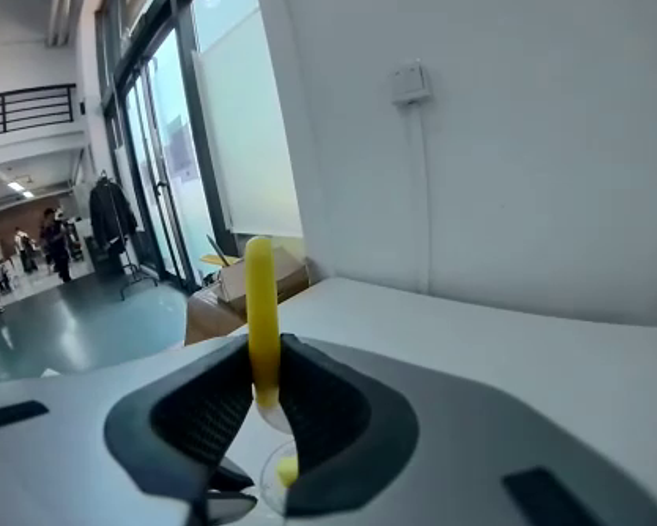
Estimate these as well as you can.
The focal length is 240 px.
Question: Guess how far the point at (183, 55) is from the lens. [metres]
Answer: About 0.956 metres

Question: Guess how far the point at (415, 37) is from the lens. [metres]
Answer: About 0.376 metres

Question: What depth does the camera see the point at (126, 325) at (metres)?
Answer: About 1.762 metres

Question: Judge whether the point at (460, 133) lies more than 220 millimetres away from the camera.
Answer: Yes

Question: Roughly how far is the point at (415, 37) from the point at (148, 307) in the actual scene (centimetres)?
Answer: About 279.4 centimetres

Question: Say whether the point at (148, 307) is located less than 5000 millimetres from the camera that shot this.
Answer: Yes

